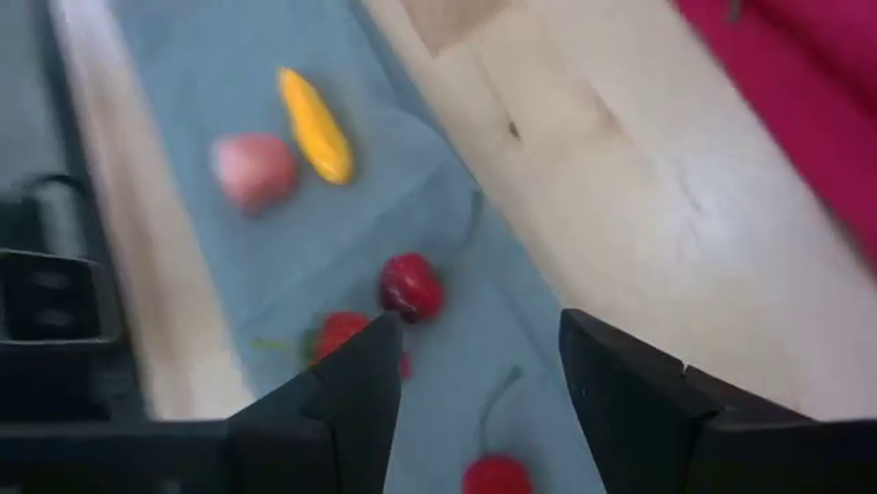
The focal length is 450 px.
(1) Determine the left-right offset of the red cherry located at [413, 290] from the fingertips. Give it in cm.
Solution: Left by 2.0 centimetres
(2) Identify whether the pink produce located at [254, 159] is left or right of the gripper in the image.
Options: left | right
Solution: left
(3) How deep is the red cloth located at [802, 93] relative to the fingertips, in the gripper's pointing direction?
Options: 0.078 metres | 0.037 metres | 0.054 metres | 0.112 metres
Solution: 0.054 metres
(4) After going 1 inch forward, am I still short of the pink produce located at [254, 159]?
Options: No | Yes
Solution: Yes
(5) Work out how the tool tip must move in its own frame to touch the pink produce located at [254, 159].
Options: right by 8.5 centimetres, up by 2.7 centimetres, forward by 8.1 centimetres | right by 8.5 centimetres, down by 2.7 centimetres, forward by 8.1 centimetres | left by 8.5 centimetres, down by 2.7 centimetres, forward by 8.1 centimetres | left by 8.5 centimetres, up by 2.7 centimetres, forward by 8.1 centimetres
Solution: left by 8.5 centimetres, up by 2.7 centimetres, forward by 8.1 centimetres
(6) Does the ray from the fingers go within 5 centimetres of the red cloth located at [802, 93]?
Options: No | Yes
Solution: No
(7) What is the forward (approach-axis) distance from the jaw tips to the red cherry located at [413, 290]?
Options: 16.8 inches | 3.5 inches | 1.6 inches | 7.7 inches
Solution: 1.6 inches
